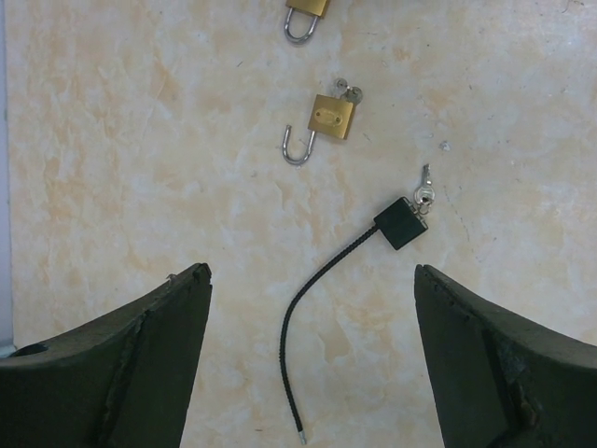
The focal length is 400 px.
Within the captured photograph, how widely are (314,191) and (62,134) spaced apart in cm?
33.2

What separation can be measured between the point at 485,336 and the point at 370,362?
0.297 metres

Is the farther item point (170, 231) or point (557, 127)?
point (170, 231)

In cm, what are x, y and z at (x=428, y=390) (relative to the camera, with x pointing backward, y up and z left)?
(-34.6, -14.5, -11.4)

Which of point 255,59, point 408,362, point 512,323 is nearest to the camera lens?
point 512,323

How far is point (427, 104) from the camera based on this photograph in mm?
323

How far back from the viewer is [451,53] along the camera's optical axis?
1.027ft

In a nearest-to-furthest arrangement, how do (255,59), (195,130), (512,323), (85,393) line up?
(85,393) → (512,323) → (255,59) → (195,130)

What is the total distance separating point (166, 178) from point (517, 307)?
1.168 ft

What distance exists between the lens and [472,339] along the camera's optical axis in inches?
3.69

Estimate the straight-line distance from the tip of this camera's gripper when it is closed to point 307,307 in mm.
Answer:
242

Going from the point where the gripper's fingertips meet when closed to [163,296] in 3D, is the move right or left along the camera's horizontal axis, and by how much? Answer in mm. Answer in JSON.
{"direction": "left", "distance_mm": 42}

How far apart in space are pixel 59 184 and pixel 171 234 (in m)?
0.179

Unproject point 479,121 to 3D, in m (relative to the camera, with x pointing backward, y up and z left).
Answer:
(-0.310, 0.080, -0.142)

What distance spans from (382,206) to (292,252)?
0.318 ft

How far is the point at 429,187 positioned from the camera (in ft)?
1.077

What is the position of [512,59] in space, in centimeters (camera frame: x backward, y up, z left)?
(-29.7, 12.4, -16.2)

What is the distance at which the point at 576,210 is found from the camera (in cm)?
29.0

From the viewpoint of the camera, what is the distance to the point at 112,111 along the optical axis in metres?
0.455

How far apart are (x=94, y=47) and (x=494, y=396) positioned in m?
0.518

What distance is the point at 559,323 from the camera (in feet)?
0.990

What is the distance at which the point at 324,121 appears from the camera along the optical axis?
34.7 centimetres

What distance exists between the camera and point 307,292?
38.2cm

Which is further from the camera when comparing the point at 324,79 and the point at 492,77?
the point at 324,79

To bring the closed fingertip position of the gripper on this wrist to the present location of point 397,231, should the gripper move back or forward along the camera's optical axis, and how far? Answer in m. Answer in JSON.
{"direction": "forward", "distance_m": 0.176}

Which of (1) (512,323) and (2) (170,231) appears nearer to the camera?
(1) (512,323)

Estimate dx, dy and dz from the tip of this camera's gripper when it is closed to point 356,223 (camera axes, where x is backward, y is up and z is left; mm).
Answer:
(-207, 20, -47)
